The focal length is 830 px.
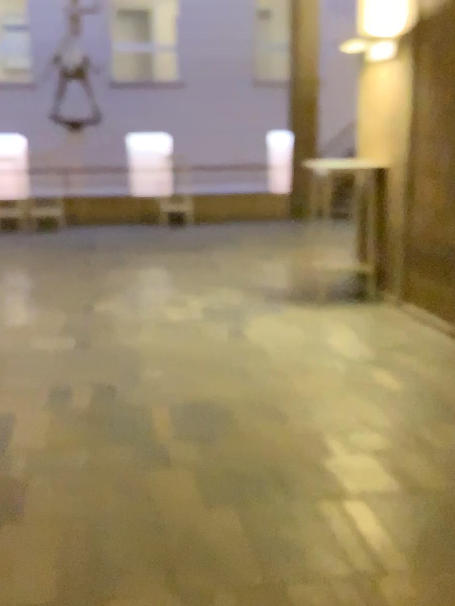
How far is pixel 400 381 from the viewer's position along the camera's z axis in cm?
483

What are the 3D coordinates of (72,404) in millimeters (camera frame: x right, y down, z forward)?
(-838, 549, 4456)

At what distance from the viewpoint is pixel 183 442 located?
153 inches

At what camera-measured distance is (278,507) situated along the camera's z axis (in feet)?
10.5

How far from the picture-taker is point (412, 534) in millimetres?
2946

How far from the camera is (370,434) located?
3.97m

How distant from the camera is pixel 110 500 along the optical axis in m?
3.27

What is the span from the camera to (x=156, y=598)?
2.53 m

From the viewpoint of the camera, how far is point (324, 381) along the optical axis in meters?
4.83

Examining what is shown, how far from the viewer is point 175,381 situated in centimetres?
484
